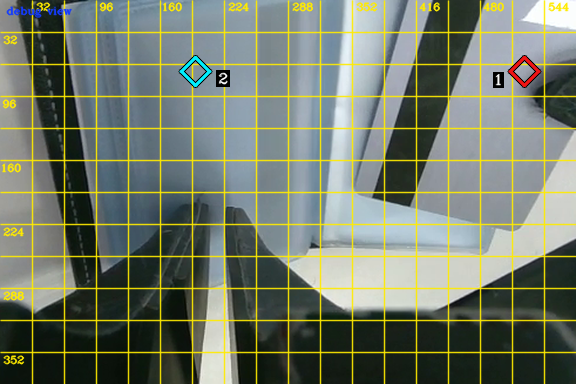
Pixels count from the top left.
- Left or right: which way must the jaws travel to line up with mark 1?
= right
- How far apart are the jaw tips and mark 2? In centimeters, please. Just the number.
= 4.3
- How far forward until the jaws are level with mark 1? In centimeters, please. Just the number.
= 2.6
